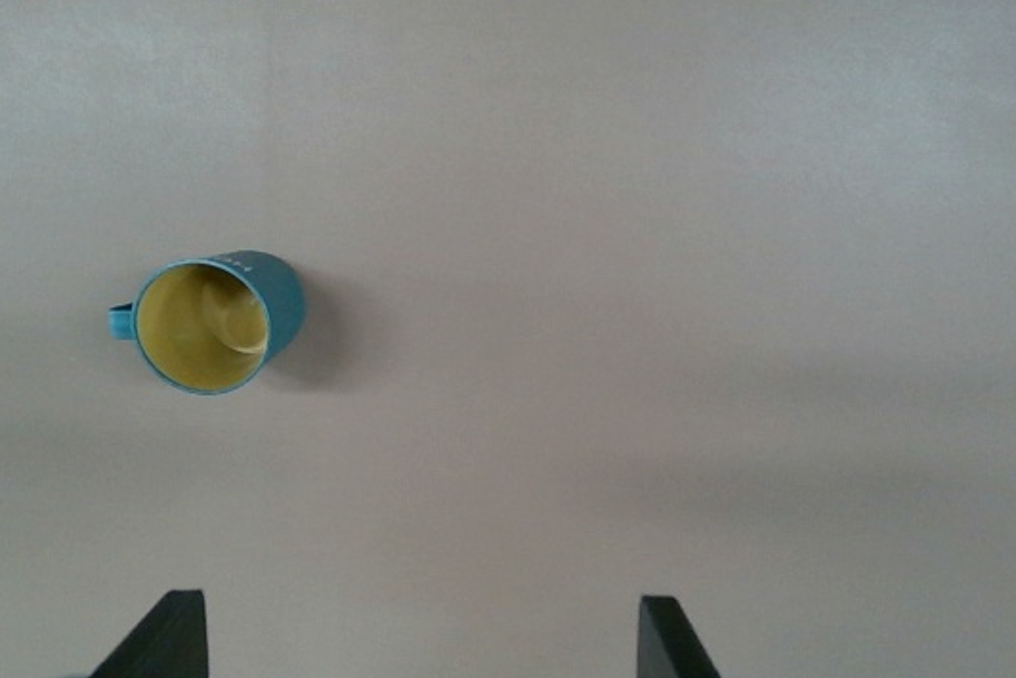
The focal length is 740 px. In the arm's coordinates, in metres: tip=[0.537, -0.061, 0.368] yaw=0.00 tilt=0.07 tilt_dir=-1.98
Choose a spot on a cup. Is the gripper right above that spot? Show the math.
Cup: pixel (209, 319)
Where the gripper would land: (473, 331)
Offset right in the picture ~ -0.188 m
Offset up in the picture ~ 0.010 m
Picture right, in the arm's axes = (cos(yaw), sin(yaw)) = (cos(0.00), sin(0.00)) = (1.000, 0.000)
Picture up, in the arm's axes = (-sin(yaw), cos(yaw)) = (0.000, 1.000)
Move = offset right * picture right + offset up * picture up = -0.188 * (1.000, 0.000) + 0.010 * (0.000, 1.000) = (-0.188, 0.010) m
Goal = tip + move = (0.537, -0.061) + (-0.188, 0.010) = (0.349, -0.051) m
Distance to move = sqrt((-0.188)**2 + 0.010**2) = 0.188 m
Lined up (within 0.02 m)? 0.188 >= 0.02, so no
